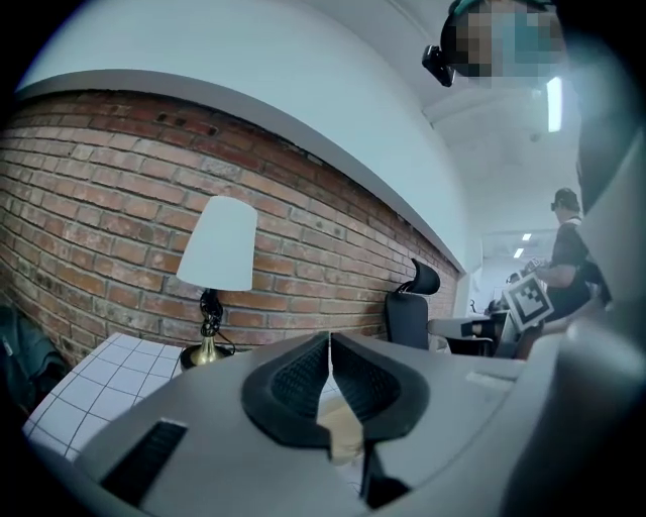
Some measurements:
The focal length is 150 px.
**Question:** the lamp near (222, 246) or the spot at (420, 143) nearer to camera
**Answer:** the lamp near (222, 246)

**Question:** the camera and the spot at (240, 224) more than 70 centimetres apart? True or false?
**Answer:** false

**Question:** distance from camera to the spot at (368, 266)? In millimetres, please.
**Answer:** about 697 millimetres

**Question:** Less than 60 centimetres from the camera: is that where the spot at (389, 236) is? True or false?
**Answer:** false

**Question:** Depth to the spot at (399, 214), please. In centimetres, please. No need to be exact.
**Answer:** about 86 centimetres

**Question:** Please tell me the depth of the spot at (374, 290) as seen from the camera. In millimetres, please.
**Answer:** about 725 millimetres

